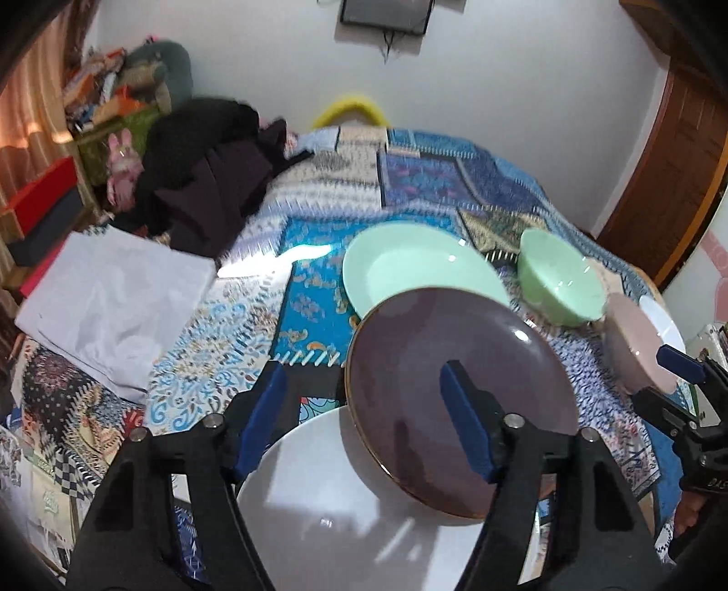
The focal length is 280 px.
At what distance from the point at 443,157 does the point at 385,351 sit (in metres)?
0.608

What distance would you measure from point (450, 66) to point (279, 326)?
4.768ft

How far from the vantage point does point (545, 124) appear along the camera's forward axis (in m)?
1.169

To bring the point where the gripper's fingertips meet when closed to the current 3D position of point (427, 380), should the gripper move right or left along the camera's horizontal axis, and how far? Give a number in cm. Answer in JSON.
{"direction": "right", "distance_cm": 4.5}

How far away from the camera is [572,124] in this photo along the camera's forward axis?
1129 millimetres

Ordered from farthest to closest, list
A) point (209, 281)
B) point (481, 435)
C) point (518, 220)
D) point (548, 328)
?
1. point (518, 220)
2. point (209, 281)
3. point (548, 328)
4. point (481, 435)

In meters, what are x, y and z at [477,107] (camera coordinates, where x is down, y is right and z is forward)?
(-0.985, 0.598, 1.145)

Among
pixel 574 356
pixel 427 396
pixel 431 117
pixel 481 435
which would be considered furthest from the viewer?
pixel 431 117

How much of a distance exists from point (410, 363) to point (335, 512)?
0.115 metres

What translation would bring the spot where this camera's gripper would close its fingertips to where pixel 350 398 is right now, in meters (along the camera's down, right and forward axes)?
(0.023, -0.007, 0.016)

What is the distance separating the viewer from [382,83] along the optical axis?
1.069 m

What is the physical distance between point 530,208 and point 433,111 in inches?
39.88

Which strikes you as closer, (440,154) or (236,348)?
(236,348)

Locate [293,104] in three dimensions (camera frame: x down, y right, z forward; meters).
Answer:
(-0.932, -0.347, 1.115)

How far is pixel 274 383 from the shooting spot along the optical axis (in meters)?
0.097

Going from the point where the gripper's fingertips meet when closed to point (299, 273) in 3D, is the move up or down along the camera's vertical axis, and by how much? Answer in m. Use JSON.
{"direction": "up", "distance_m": 0.055}

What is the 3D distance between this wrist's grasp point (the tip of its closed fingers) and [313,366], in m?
0.081

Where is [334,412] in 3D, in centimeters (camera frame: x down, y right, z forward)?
(7.4, -1.9, 16.2)

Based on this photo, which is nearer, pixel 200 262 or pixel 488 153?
pixel 200 262

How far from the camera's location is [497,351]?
21.6 cm

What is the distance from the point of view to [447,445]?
154 mm

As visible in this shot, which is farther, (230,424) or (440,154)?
(440,154)

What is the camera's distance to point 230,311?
270 millimetres

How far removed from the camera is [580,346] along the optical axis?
0.771ft

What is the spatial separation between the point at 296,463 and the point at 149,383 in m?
0.150

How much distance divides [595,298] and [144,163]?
0.840 meters

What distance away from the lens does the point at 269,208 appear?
0.404 meters
